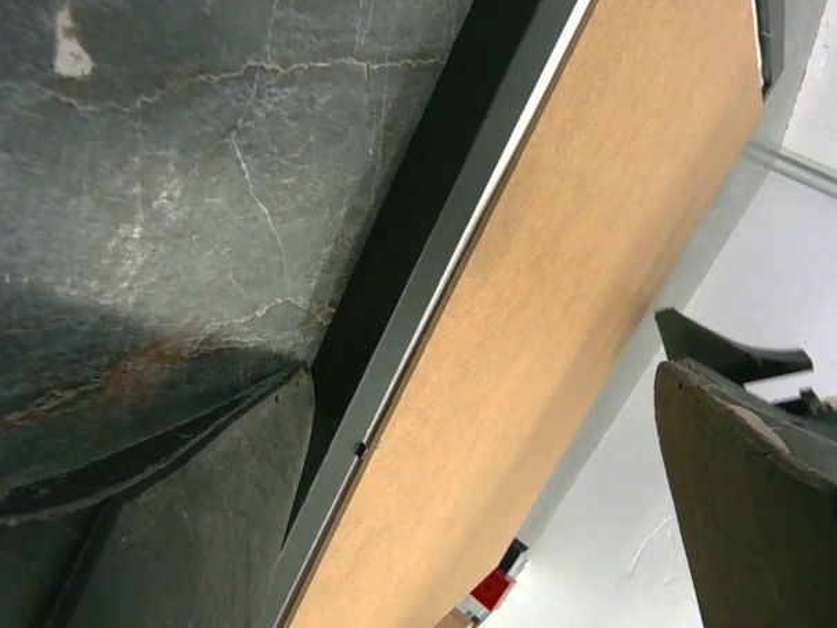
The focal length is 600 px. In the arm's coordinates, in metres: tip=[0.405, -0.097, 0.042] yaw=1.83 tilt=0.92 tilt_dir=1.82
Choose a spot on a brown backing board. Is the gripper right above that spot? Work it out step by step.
Brown backing board: pixel (649, 116)
Spot straight below the gripper: (409, 327)
Error right in the image ≈ 0.144 m
Error up in the image ≈ -0.015 m, ignoring height (the point only appears above the landing spot because of the viewpoint)
Image right, in the arm's axes = (cos(yaw), sin(yaw)) = (cos(1.83), sin(1.83)) = (-0.256, 0.967)
Image up, in the arm's axes = (-sin(yaw), cos(yaw)) = (-0.967, -0.256)
Move = error right × image right + error up × image up = 0.144 × (-0.256, 0.967) + (-0.015) × (-0.967, -0.256) = (-0.022, 0.143) m
Target = tip + move = (0.405, -0.097) + (-0.022, 0.143) = (0.383, 0.046) m
Length of the move = √((-0.022)² + 0.143²) = 0.145 m
Lined up (within 0.02 m)? 0.145 ≥ 0.02, so no
